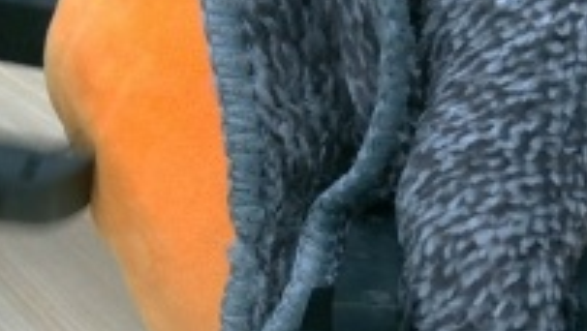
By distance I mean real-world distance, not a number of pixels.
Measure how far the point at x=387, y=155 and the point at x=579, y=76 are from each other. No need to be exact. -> ~0.03 metres.
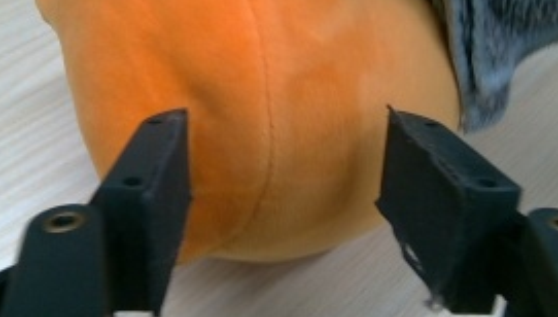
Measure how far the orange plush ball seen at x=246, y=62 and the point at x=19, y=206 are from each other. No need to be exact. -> ~0.14 metres.
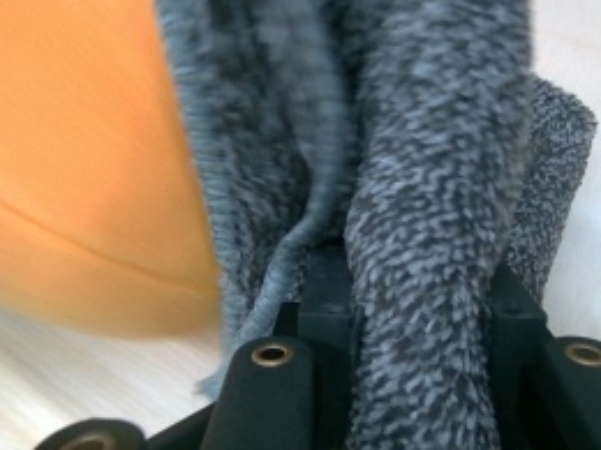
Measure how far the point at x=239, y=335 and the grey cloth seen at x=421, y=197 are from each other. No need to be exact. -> ~0.05 metres.
